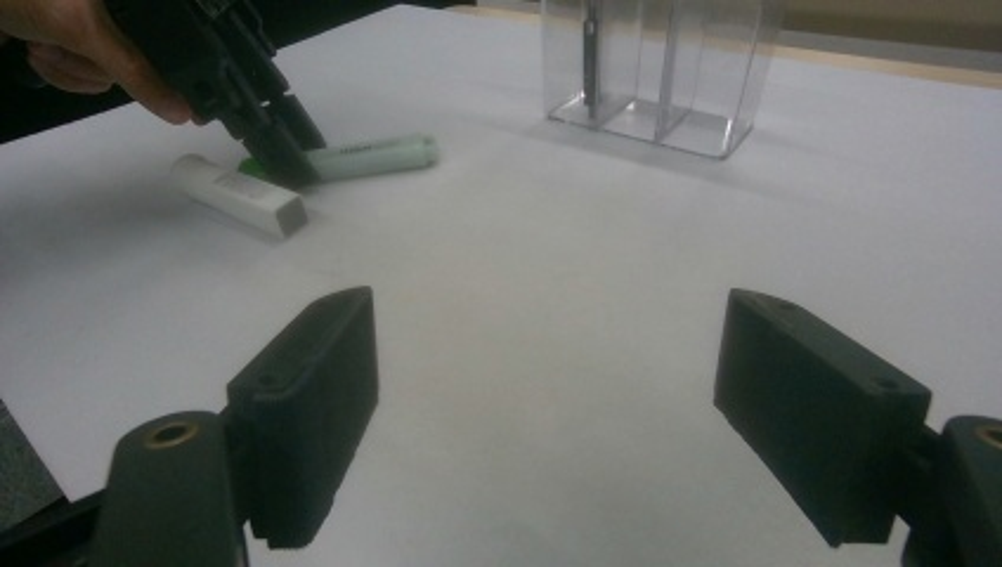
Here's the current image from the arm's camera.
gripper opening for the eraser located at 256,201:
2 centimetres.
viewer distance to the eraser located at 256,201:
27 centimetres.
